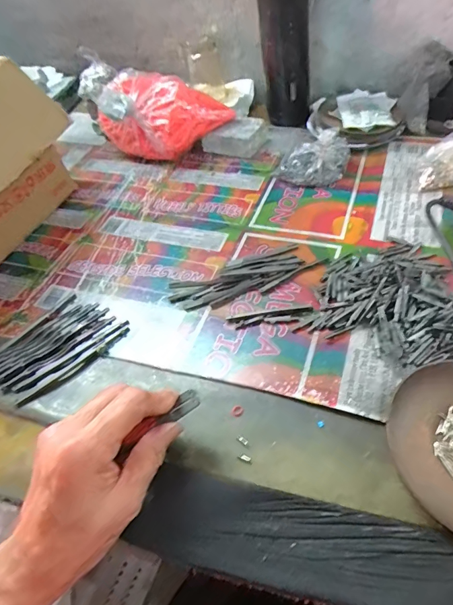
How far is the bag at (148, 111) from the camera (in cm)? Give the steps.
Edges: (79, 88), (235, 118)
Real size ≈ 21.5 cm
Size in the image = √((235 - 79)² + (118 - 88)²) = 159 px
Focal length ≈ 390 px
Depth = focal length × real size / size in the image = 390 × 21.5 / 159 = 52.7 cm
